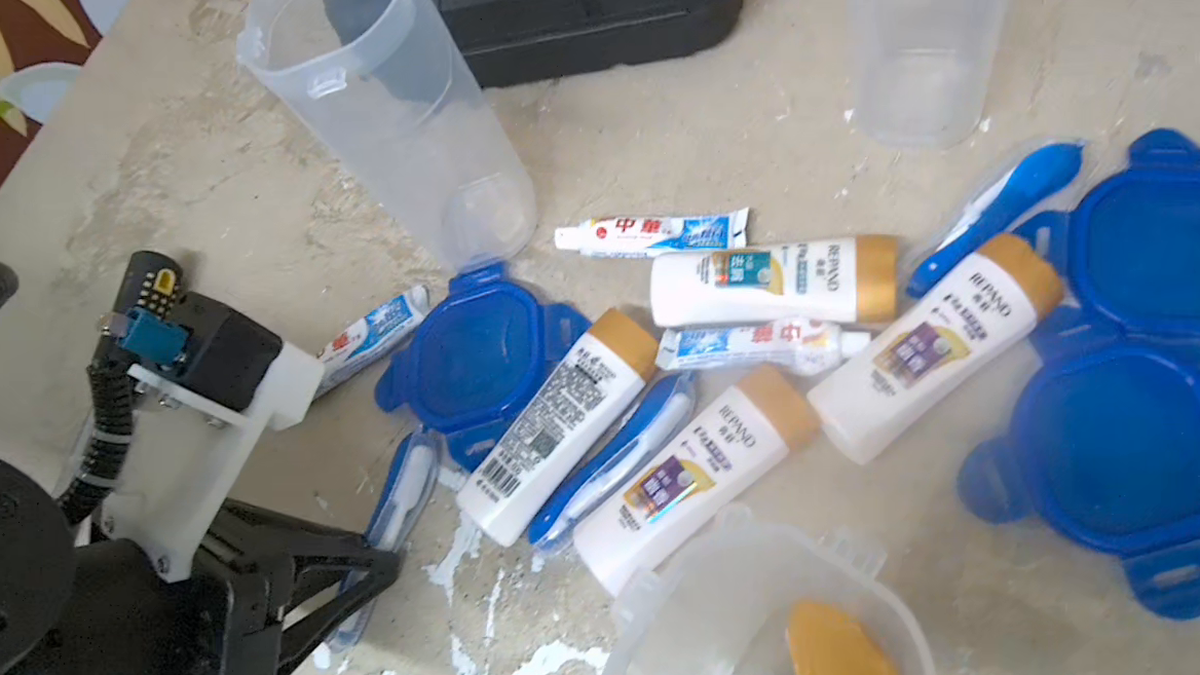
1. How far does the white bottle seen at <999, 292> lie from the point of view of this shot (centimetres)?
30.7
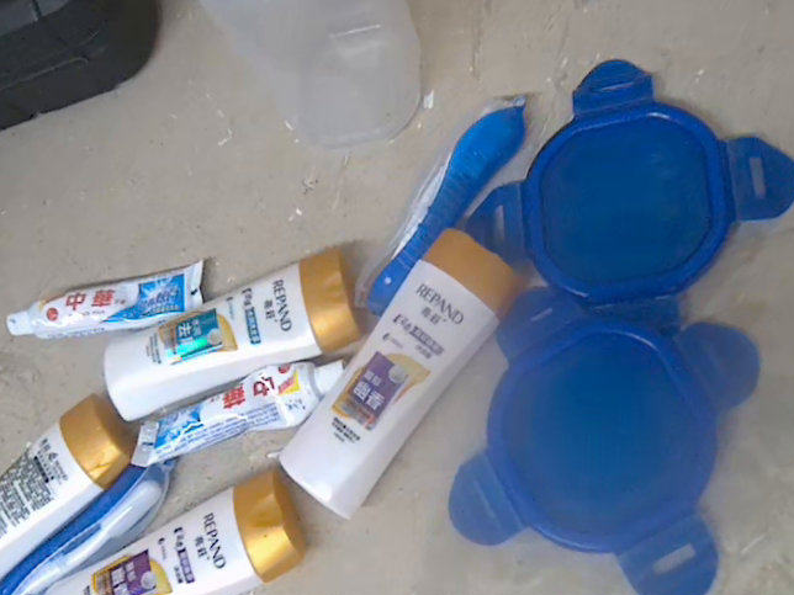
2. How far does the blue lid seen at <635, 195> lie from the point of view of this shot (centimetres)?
34.5
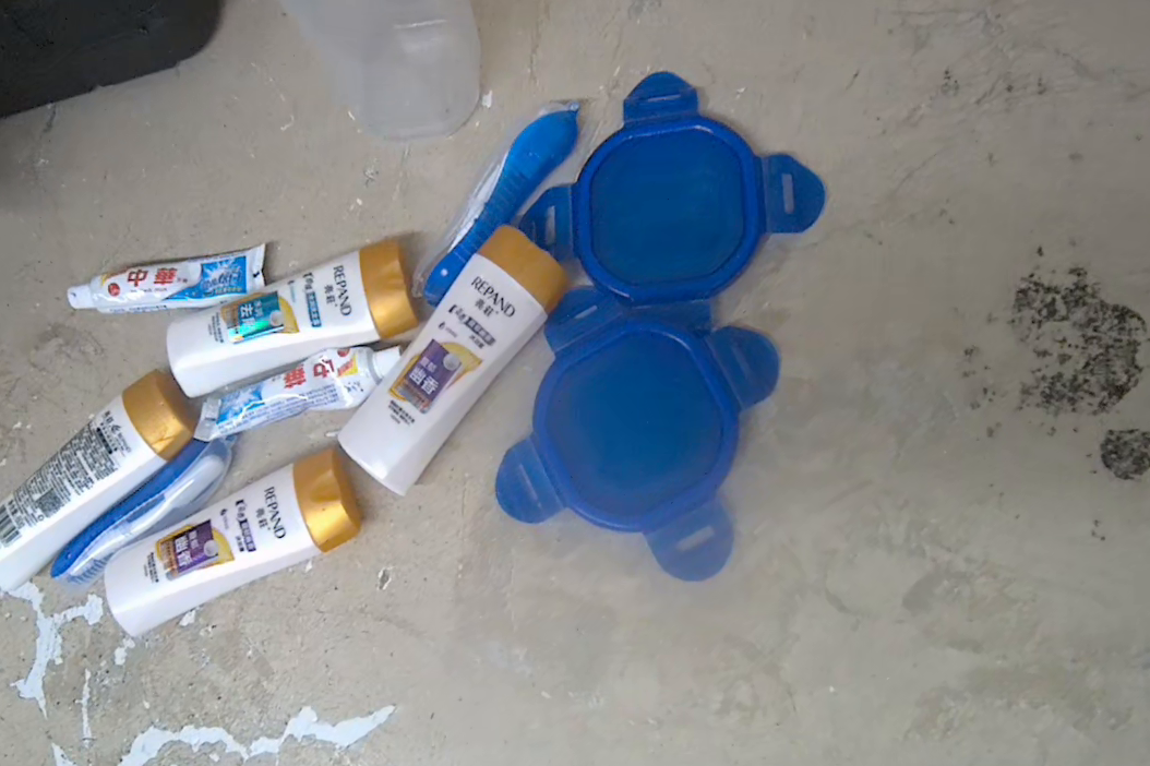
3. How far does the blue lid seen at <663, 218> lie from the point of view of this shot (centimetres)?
32.9
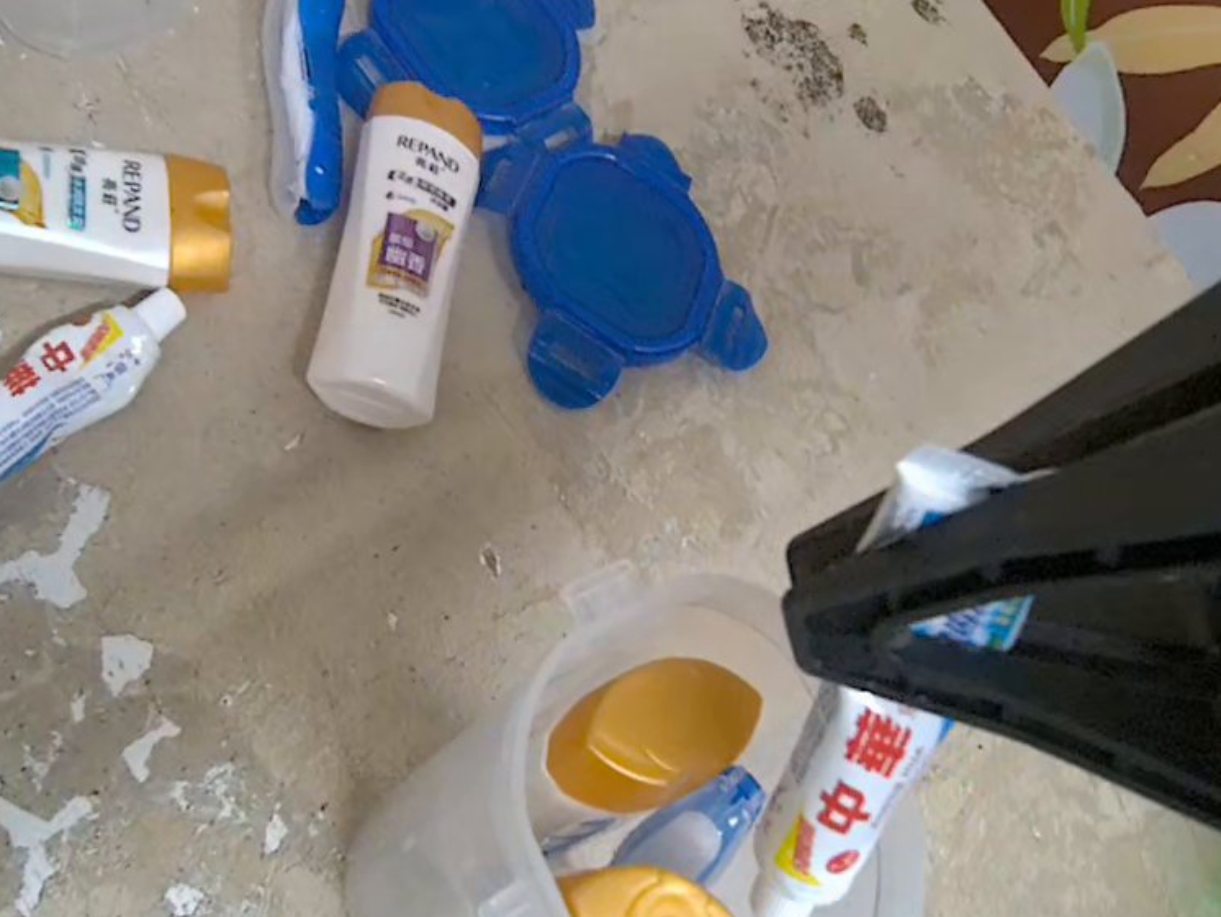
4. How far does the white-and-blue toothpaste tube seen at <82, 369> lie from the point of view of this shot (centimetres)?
30.6
